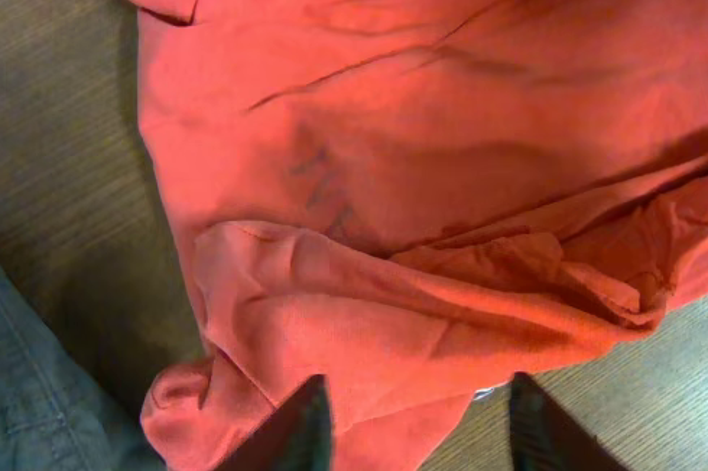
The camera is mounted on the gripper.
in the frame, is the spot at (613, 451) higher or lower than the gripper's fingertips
lower
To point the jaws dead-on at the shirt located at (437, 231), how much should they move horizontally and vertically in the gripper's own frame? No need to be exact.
right: 0.01 metres, down: 0.03 metres
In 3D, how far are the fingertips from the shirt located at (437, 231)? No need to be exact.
0.14 metres
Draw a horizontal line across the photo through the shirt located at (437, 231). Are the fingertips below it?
yes
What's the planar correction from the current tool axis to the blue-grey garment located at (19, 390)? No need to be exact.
left: 0.17 metres, down: 0.07 metres
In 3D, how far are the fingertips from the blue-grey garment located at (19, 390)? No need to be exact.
0.19 metres
